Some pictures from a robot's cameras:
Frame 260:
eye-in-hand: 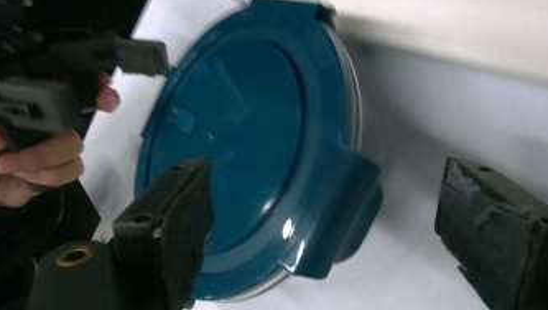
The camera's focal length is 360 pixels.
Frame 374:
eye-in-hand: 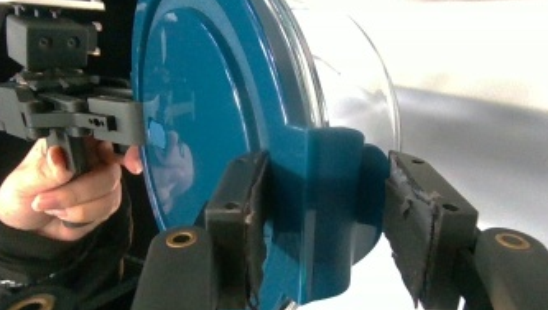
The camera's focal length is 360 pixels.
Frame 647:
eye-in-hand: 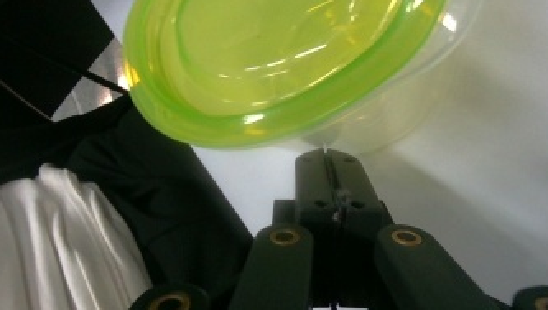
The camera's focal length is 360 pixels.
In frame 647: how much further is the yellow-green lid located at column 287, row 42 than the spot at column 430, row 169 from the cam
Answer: 41 mm.
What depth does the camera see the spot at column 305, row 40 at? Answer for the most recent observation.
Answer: 158 mm.
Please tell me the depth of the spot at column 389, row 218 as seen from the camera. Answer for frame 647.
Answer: 83 mm.
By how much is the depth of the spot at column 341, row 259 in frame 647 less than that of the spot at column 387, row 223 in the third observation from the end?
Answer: 99 mm.
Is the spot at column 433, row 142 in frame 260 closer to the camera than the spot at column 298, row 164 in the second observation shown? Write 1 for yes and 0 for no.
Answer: 0
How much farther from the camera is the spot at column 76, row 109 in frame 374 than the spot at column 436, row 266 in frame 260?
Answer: 47 mm.
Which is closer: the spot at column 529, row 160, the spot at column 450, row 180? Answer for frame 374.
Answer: The spot at column 529, row 160.
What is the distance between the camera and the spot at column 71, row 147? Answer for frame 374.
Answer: 232 mm.
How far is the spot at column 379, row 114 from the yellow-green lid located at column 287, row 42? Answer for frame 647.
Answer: 60 mm.
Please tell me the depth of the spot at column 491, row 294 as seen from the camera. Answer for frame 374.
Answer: 59 mm.
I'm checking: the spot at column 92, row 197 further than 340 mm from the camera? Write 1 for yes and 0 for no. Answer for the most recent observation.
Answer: 0
